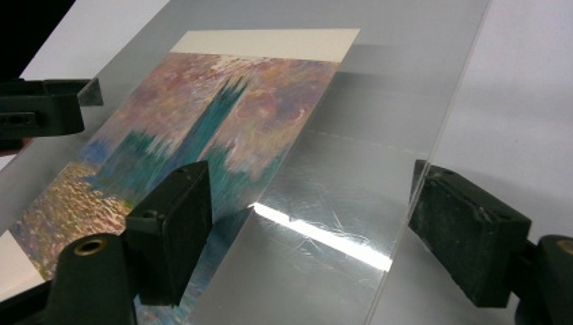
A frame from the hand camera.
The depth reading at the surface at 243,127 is 13 cm.
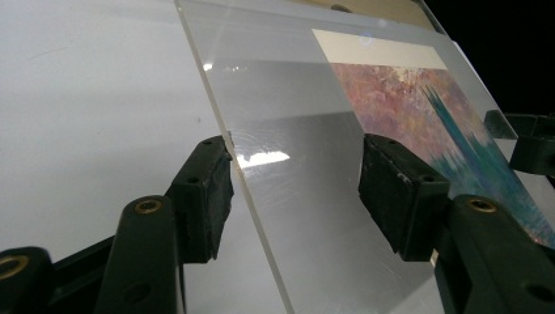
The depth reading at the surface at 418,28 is 41 cm.
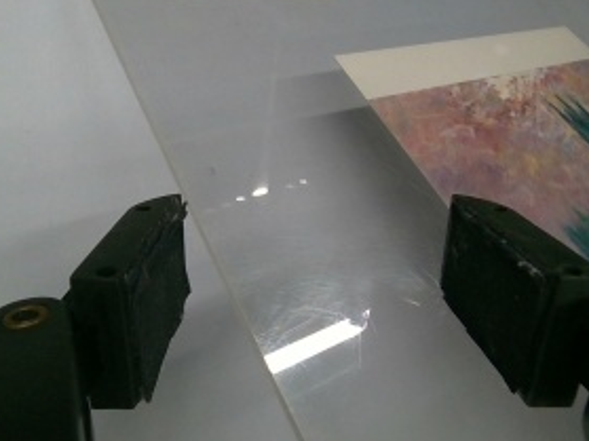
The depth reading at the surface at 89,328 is 7 cm.
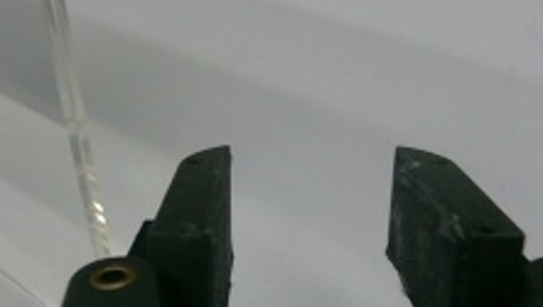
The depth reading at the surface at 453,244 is 8 cm.
